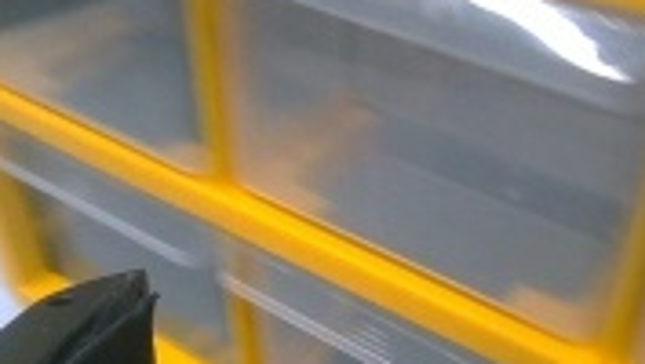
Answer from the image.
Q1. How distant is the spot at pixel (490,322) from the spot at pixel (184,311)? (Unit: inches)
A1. 5.5 inches

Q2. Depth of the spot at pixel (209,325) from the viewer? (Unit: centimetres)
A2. 29.0 centimetres

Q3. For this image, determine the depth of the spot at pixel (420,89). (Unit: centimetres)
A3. 17.7 centimetres

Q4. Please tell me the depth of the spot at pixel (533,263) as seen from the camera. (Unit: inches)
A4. 7.0 inches

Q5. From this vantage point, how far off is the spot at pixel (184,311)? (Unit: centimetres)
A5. 29.7 centimetres

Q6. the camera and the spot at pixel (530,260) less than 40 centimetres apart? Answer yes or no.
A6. yes

